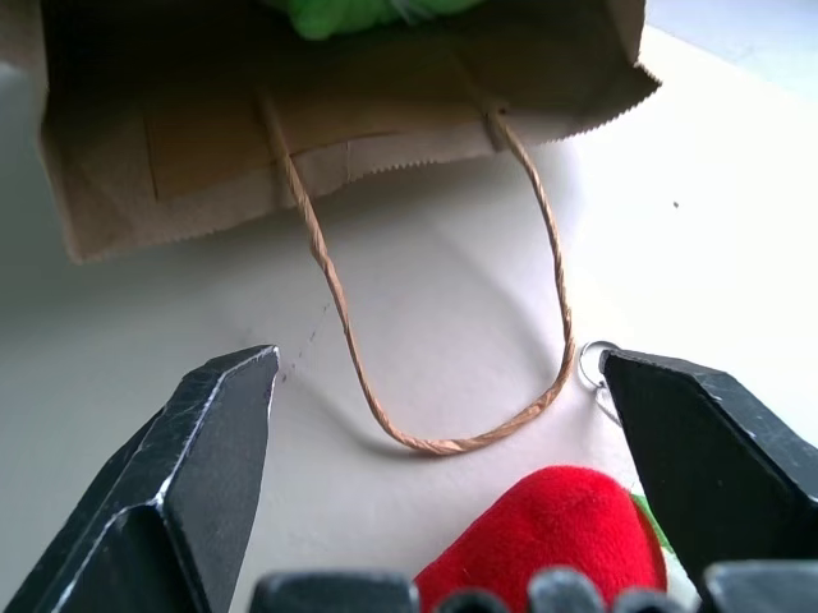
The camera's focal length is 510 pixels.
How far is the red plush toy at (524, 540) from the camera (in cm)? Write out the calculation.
Physical size ≈ 4.2 cm
Edge pixels: (446, 549), (650, 528)
Apparent size = √((650 - 446)² + (549 - 528)²) = 205 px
Distance from the camera = focal length × physical size / apparent size = 510 × 4.2 / 205 = 10.4 cm
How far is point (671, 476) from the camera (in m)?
0.080
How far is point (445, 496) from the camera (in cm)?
12.6
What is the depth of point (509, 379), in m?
0.142
